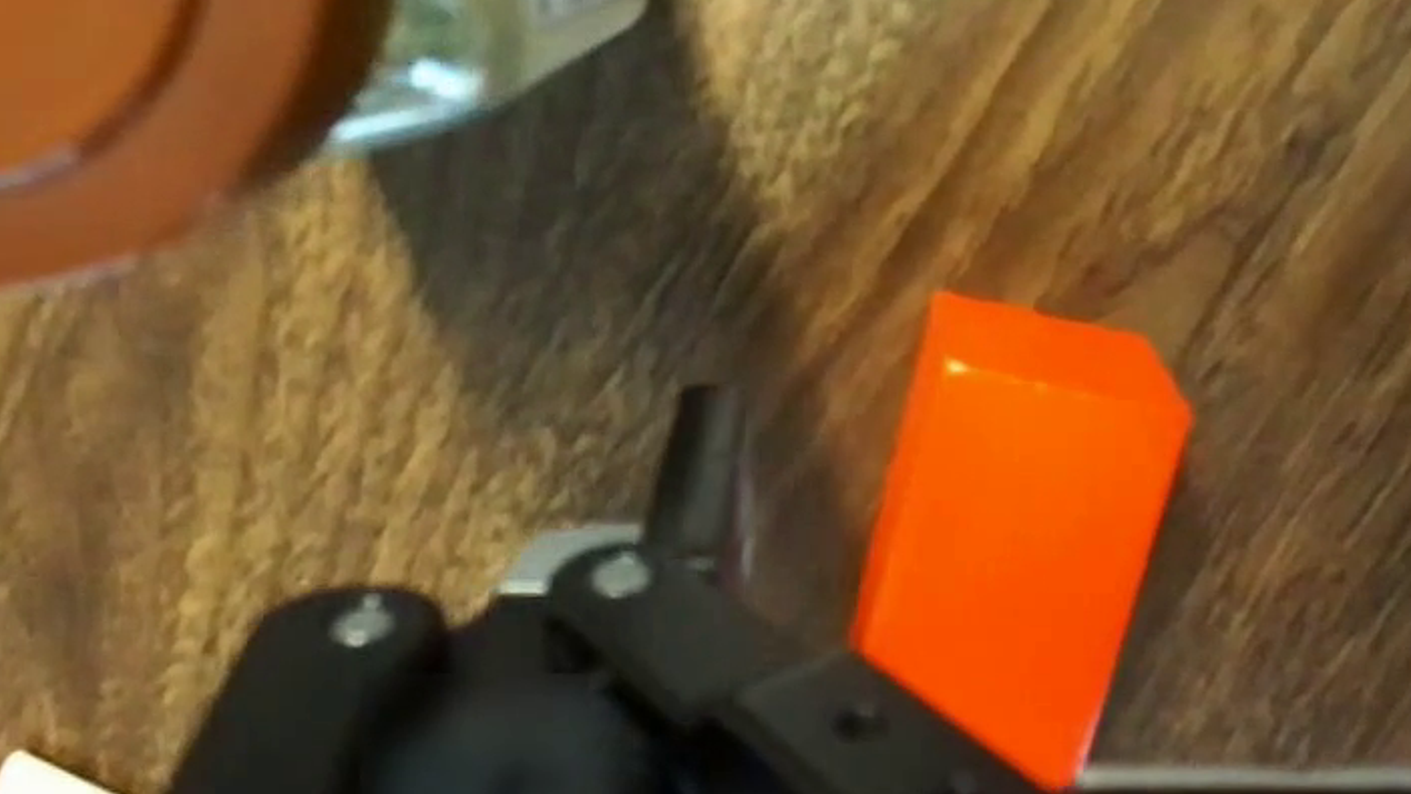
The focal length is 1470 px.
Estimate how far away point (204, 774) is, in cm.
9.3
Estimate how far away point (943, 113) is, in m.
0.186
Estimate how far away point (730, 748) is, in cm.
9.2
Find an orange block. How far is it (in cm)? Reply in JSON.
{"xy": [1044, 431], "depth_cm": 16.2}
